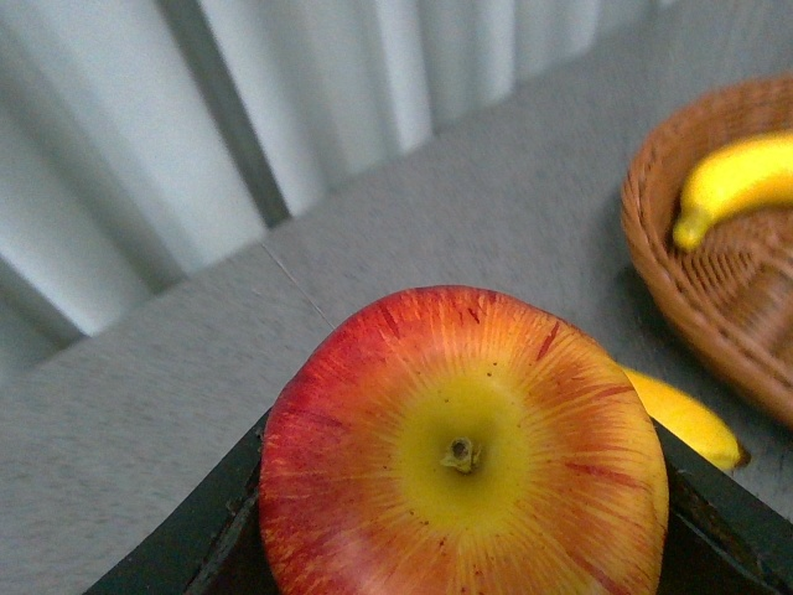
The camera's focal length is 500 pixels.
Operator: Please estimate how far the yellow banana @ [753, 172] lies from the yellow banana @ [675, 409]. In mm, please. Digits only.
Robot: 162
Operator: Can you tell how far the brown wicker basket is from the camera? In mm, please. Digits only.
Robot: 267
